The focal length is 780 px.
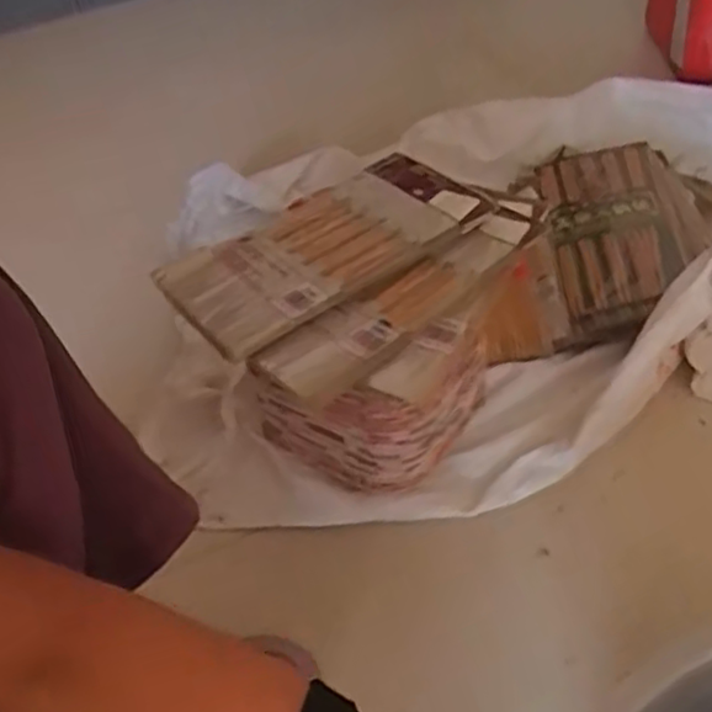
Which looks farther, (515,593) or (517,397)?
(517,397)

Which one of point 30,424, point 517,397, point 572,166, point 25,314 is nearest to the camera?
point 25,314

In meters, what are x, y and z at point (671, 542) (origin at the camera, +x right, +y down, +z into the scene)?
(0.259, 0.153, 0.649)

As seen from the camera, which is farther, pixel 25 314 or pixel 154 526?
pixel 154 526

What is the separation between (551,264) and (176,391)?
416 mm

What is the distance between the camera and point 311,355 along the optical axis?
0.519 meters

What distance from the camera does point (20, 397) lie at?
0.340m

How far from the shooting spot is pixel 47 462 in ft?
1.178

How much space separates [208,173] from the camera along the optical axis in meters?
0.896

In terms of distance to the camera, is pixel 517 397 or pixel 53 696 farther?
pixel 517 397

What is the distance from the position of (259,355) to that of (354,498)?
207 mm

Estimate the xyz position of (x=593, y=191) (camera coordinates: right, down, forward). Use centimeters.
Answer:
(27.3, -19.0, 90.8)

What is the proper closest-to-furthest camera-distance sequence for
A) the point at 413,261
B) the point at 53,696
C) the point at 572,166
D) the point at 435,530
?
the point at 53,696 → the point at 413,261 → the point at 435,530 → the point at 572,166

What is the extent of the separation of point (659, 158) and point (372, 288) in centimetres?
53.3

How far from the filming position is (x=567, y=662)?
58.5cm

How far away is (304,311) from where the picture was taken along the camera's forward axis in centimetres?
53.3

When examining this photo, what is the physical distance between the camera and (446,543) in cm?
64.8

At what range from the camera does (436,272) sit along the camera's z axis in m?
0.571

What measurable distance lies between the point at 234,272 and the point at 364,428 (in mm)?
155

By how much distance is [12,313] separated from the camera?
0.315 metres

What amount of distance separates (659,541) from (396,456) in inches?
9.19

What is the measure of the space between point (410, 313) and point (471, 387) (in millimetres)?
140

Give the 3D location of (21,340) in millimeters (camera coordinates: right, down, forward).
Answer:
(-140, -6, 324)
